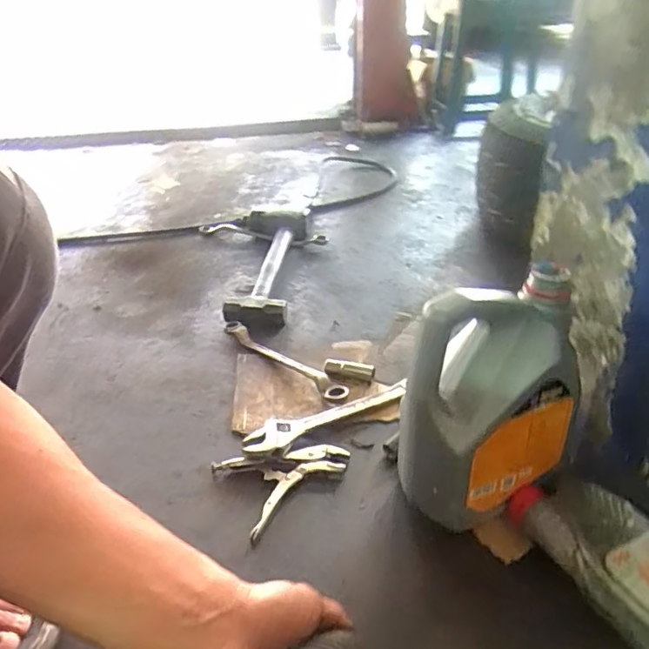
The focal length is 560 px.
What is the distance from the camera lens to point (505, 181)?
118.8 cm

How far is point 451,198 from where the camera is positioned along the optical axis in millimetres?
1563

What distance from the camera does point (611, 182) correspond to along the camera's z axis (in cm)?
56.9

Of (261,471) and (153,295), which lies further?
(153,295)

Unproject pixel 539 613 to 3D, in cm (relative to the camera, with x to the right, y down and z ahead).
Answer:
(21.1, 28.3, 54.8)

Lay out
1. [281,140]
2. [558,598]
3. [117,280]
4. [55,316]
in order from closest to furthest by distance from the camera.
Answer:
[558,598] < [55,316] < [117,280] < [281,140]

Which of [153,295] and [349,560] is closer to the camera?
[349,560]

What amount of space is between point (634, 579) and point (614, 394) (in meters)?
0.193

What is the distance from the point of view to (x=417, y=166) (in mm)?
1829

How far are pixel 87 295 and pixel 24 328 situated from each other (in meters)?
0.788

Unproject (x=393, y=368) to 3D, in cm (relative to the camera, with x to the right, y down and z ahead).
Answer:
(11.1, 7.0, 89.7)

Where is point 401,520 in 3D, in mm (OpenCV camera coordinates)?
(91, 232, 661)

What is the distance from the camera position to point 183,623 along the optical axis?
1.084 ft

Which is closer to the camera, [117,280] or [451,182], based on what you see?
[117,280]

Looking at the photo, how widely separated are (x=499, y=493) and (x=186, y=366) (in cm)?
54.3

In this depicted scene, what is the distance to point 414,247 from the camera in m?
1.315

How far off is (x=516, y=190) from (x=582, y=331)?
0.568 meters

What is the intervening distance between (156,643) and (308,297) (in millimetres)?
857

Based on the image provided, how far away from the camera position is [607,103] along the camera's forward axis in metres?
0.553

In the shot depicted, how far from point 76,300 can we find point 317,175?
897 mm

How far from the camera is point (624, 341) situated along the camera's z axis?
58.6 cm

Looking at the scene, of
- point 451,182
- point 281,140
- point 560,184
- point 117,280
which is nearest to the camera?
point 560,184

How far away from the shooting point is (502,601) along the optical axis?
1.845 ft
